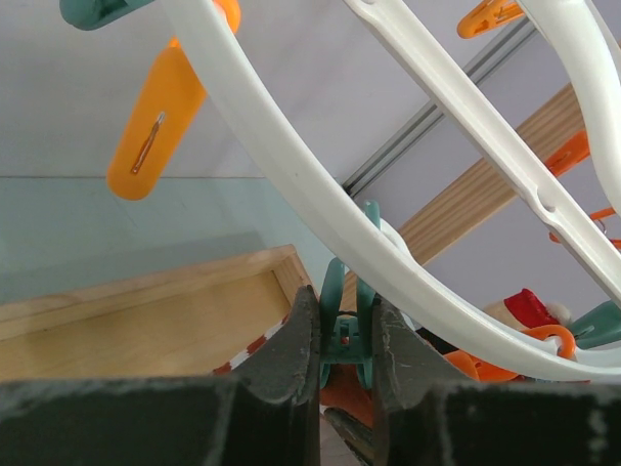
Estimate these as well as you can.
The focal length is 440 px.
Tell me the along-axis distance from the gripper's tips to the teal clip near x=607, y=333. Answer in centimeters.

1.6 cm

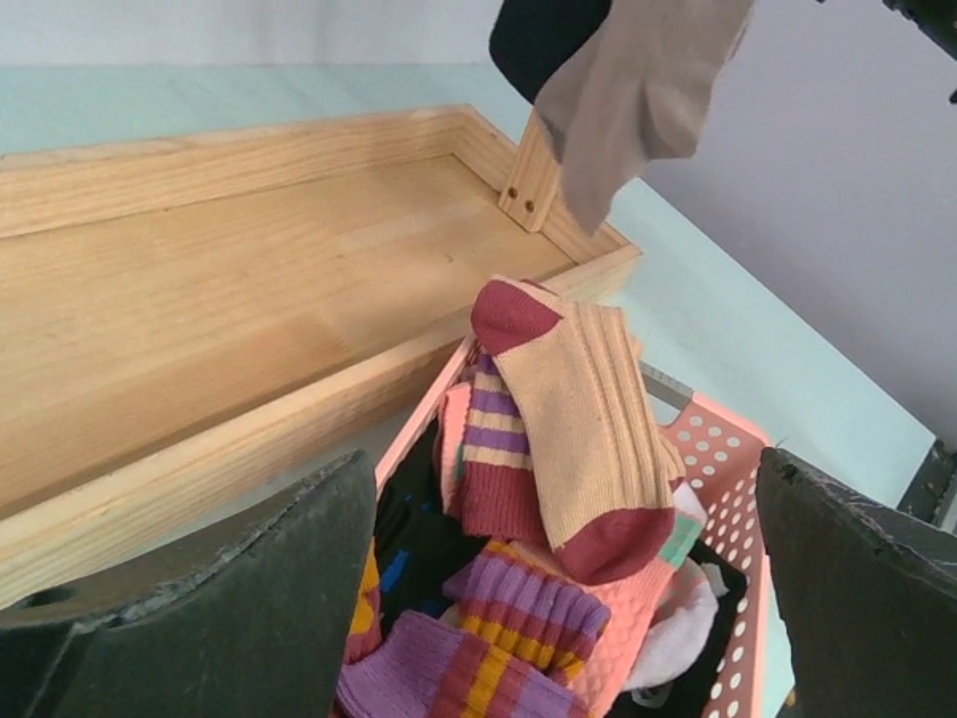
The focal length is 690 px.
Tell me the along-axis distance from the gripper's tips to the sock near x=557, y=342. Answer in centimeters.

18.7 cm

